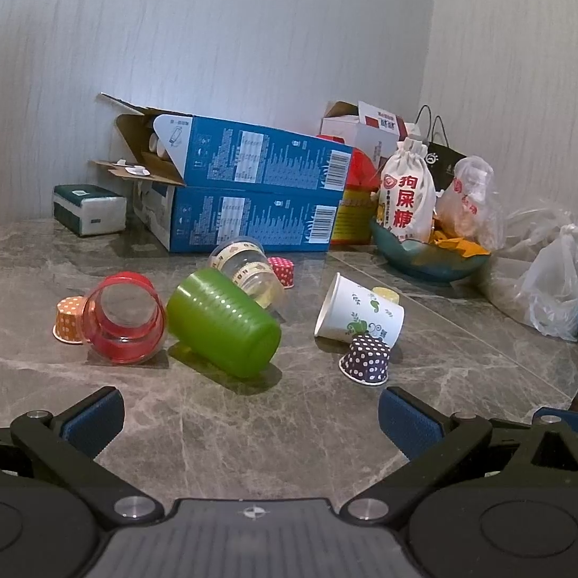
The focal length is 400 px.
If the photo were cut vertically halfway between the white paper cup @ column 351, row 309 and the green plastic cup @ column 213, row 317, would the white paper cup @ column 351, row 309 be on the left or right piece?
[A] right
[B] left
A
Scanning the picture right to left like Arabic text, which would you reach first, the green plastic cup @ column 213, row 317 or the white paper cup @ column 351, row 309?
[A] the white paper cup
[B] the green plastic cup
A
